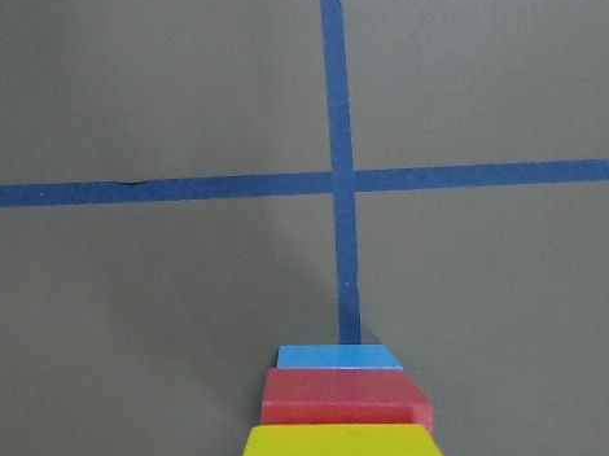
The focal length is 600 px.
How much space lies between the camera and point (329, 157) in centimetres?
27.6

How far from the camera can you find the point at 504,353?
277 millimetres

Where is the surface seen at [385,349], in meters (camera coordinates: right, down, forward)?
(0.035, 0.052, 0.260)

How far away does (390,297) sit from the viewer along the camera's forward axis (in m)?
0.276

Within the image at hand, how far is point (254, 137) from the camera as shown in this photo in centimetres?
27.5

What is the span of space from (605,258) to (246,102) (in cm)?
18.0

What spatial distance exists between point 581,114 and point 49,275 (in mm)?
254

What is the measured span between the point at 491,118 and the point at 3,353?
24.7cm

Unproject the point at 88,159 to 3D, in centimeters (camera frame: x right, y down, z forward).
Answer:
(-9.8, -3.1, 27.3)

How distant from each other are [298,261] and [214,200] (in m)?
0.047

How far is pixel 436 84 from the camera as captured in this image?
27.7cm

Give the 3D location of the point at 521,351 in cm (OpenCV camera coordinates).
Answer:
(9.9, 5.7, 27.7)

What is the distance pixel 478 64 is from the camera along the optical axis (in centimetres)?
27.8

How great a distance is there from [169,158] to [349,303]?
10.6 centimetres

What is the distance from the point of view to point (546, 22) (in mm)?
279

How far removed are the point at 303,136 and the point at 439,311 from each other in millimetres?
101

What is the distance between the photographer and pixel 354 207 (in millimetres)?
276

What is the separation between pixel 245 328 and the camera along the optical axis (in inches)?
10.77
